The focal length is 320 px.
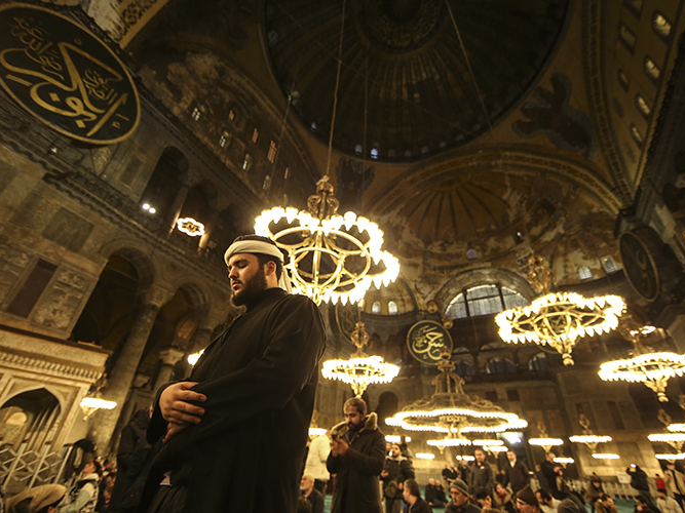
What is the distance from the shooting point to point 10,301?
5334mm

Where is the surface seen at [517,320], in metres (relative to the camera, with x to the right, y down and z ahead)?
(4.06, 1.50, 7.44)

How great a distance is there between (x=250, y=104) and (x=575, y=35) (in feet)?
37.3

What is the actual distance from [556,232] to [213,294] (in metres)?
14.7

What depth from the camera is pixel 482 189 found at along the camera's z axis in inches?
656

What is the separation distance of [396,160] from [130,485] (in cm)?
1612

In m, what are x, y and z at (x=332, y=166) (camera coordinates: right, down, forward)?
(-0.52, -4.49, 16.08)

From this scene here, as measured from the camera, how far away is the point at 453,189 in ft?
56.5

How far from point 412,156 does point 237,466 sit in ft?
56.9

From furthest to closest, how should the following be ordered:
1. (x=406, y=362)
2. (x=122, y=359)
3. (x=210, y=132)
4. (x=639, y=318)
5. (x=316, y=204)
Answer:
(x=406, y=362) → (x=639, y=318) → (x=210, y=132) → (x=122, y=359) → (x=316, y=204)

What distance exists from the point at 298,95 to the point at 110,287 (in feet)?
34.2

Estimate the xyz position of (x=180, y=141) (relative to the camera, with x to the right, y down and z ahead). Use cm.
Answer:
(-458, -326, 909)

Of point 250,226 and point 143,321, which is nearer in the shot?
point 143,321

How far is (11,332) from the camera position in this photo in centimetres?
512

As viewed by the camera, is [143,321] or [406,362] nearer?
[143,321]

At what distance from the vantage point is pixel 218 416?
0.90 metres

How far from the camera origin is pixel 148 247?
7.85 metres

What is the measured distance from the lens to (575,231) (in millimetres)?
14093

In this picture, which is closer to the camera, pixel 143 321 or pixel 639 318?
pixel 143 321

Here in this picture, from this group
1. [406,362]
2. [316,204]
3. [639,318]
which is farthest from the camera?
[406,362]

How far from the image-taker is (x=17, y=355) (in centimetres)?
514

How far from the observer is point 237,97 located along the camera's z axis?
11700 mm

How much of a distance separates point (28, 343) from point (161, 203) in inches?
197
